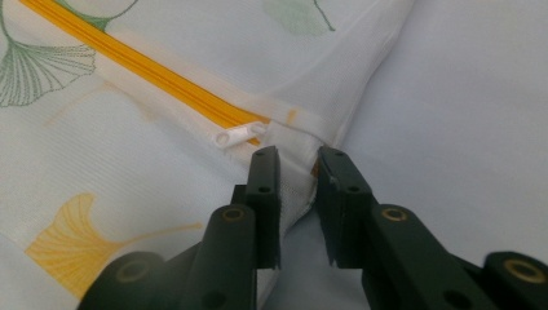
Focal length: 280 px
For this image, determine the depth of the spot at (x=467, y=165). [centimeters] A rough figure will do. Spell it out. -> Eleven centimetres
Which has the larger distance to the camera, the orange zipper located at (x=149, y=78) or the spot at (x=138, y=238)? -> The orange zipper located at (x=149, y=78)
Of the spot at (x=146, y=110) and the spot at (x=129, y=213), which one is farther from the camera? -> The spot at (x=146, y=110)
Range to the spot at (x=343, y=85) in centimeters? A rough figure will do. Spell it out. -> Twelve centimetres
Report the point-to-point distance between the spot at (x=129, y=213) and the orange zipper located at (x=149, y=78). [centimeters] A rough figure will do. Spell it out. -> Seven centimetres
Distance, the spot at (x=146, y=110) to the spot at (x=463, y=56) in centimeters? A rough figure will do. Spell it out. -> Fifteen centimetres
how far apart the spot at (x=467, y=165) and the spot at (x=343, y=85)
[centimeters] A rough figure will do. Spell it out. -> Six centimetres
